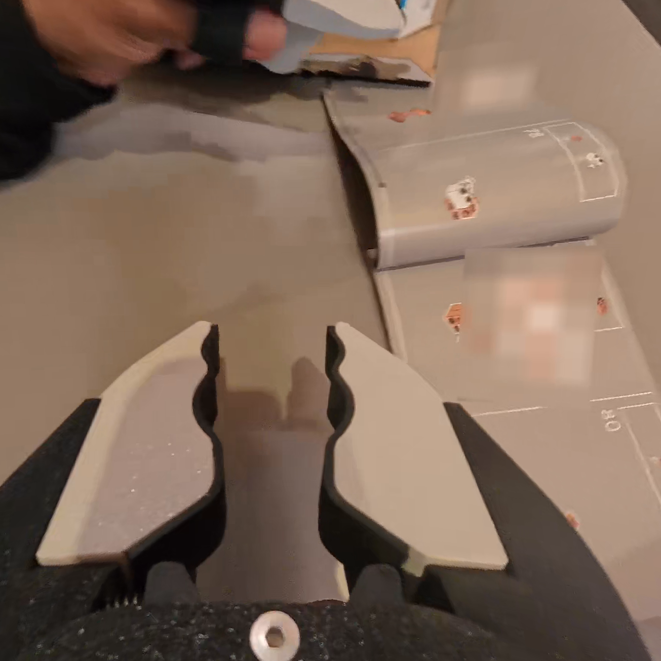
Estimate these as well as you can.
**What is the direct line distance between pixel (379, 643) and pixel (324, 221)?
(A) 14 centimetres
(B) 23 centimetres
(C) 39 centimetres
(D) 66 centimetres**
B

**is pixel (24, 281) more distant from the lens than pixel (379, 643)
(A) Yes
(B) No**
A

**Work out how far pixel (324, 221) is from the camera's viewpoint.
(A) 81 centimetres
(B) 46 centimetres
(C) 26 centimetres
(D) 14 centimetres**
C

**How much distance separates the camera from pixel (209, 541)?
(A) 7 centimetres
(B) 4 centimetres**
A

**Give me the range from the camera to pixel (189, 13).
(A) 18 centimetres
(B) 31 centimetres
(C) 10 centimetres**
A

**Please report the distance between the lens and pixel (391, 337).
(A) 15 centimetres
(B) 23 centimetres**
B

**What is the distance between the camera and pixel (579, 559)?
(A) 7 centimetres
(B) 12 centimetres**
A

